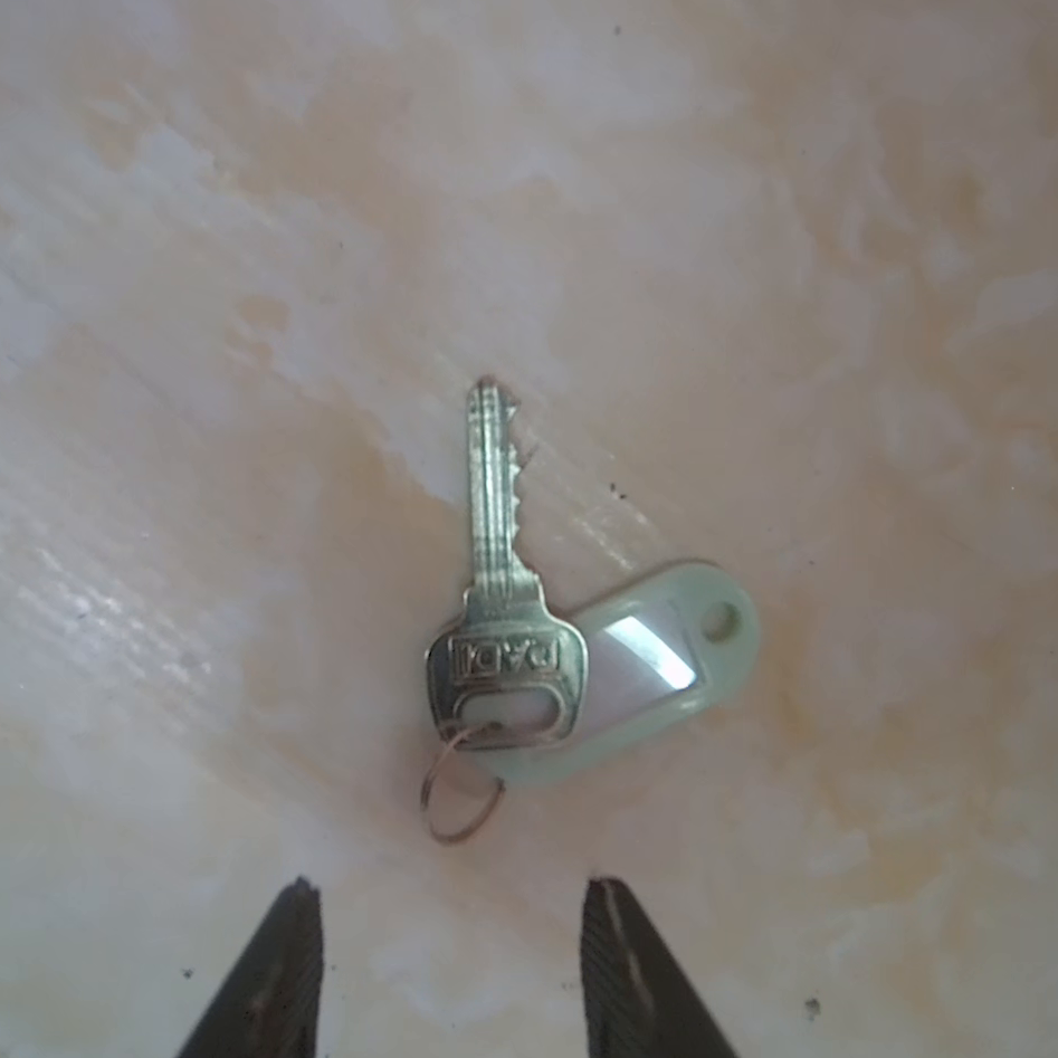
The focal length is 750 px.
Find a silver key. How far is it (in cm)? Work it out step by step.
Position in the image: (510, 658)
Endpoints: (506, 394), (506, 747)
Apparent size = 747 - 394 = 353 px
Actual size: about 5.2 cm
Distance from the camera = focal length * actual size / apparent size = 750 * 5.2 / 353 = 11.0 cm
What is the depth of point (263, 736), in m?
0.115
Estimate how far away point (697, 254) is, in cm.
10.6
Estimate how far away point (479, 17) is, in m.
0.095
